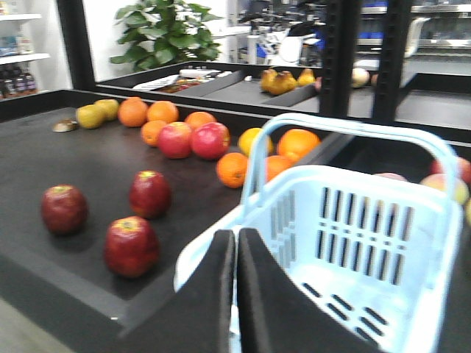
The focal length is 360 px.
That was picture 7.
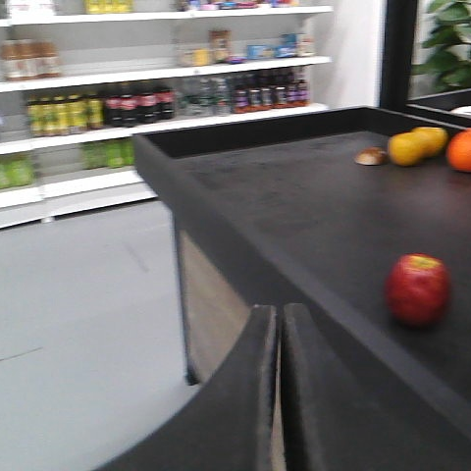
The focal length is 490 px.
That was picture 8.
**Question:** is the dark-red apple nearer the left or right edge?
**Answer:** right

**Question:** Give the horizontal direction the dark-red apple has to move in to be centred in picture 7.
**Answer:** right

